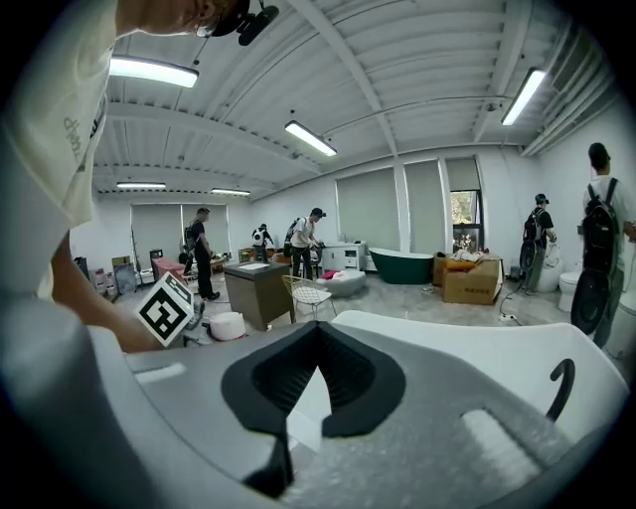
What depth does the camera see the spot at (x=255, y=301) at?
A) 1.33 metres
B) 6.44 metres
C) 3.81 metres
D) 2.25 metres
A
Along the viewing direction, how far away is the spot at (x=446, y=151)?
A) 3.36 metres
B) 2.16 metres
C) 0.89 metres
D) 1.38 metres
B
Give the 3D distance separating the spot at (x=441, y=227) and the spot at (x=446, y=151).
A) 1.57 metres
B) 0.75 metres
A
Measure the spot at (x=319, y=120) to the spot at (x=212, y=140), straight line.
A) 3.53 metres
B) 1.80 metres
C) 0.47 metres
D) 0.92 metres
B
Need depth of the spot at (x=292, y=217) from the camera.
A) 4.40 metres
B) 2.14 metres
A
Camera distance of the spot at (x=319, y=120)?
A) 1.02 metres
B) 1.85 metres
B
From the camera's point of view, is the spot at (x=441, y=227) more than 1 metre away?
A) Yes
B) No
A
